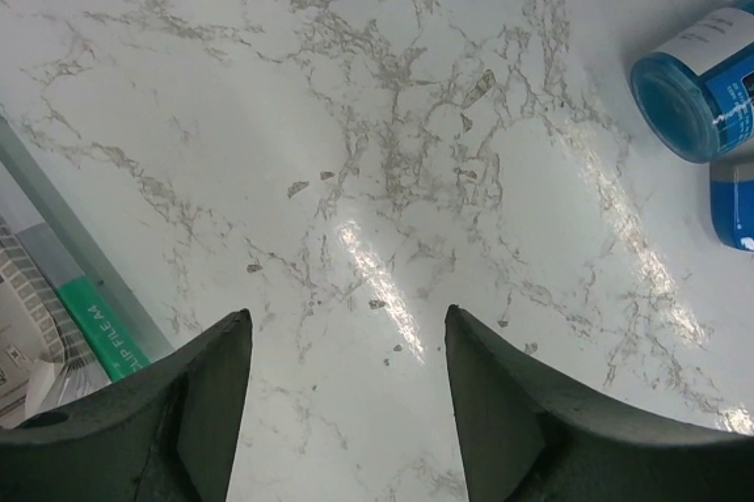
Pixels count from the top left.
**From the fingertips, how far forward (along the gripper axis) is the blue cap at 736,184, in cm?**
About 12.7 cm.

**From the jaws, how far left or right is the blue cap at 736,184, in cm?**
Right: 21.3 cm.

